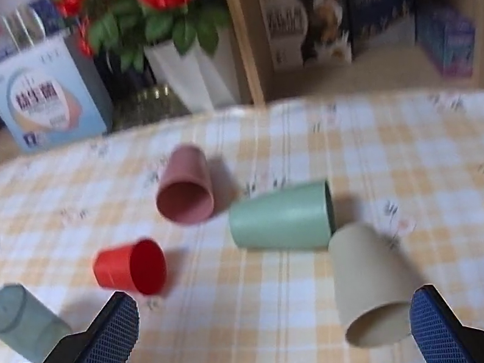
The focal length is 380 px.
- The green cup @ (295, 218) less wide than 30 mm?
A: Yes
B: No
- B
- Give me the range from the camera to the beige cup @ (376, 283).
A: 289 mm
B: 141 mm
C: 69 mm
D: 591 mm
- A
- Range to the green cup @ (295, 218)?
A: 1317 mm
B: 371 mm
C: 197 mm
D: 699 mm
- B
